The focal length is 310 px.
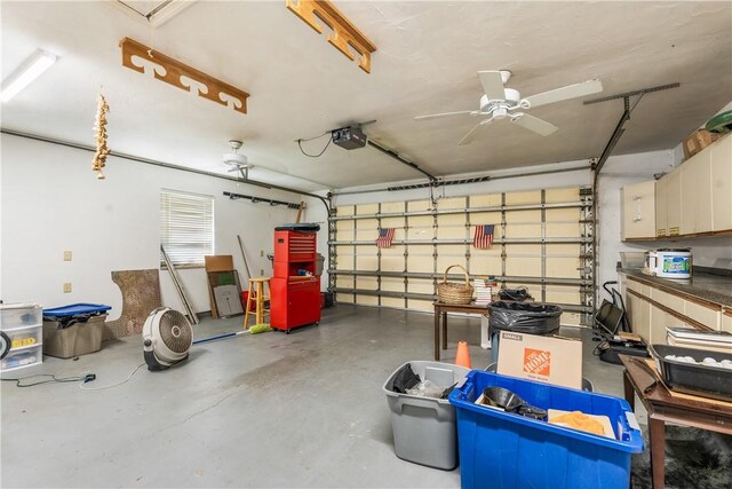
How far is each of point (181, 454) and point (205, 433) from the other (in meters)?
0.23

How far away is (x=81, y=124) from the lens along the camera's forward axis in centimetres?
373

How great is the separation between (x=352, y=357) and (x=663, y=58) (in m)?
4.00

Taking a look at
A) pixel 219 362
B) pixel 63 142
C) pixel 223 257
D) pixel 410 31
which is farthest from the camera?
pixel 223 257

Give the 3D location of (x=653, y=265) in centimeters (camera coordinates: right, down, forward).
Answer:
(338, 24, 370)

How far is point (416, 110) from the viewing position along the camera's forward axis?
3379 millimetres

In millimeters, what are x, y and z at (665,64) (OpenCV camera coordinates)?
(2438, -1464, 2562)

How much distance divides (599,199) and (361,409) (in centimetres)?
525

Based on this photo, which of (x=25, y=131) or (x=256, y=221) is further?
(x=256, y=221)

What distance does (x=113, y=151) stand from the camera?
4.75m

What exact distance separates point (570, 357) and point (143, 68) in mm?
3563

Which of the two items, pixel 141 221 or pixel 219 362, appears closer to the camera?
pixel 219 362

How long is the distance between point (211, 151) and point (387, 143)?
2.71 meters

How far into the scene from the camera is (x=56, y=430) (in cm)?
226

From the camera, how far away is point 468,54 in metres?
2.40

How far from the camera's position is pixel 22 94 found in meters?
2.99

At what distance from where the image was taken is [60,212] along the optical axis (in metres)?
4.25

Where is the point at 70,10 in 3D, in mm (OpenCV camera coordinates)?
(-1833, -1447, 1949)

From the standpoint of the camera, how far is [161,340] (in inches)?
129

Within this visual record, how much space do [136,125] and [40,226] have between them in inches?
75.2

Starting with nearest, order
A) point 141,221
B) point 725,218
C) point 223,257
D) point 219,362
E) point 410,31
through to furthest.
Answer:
point 410,31
point 725,218
point 219,362
point 141,221
point 223,257

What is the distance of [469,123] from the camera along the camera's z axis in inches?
147

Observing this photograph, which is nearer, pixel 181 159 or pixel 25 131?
pixel 25 131
